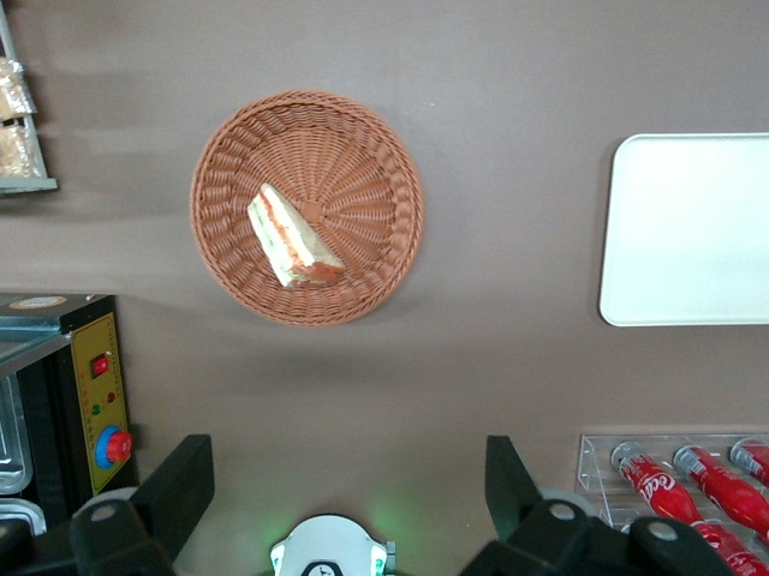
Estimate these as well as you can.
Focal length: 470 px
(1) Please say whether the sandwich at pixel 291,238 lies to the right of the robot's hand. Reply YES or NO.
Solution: NO
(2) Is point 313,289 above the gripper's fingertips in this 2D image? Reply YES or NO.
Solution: YES
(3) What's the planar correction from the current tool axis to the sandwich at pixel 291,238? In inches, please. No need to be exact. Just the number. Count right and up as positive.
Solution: [-4, 2]
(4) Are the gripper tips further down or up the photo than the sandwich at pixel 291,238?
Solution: down
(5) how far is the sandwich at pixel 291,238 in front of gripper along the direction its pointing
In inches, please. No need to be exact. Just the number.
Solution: 16
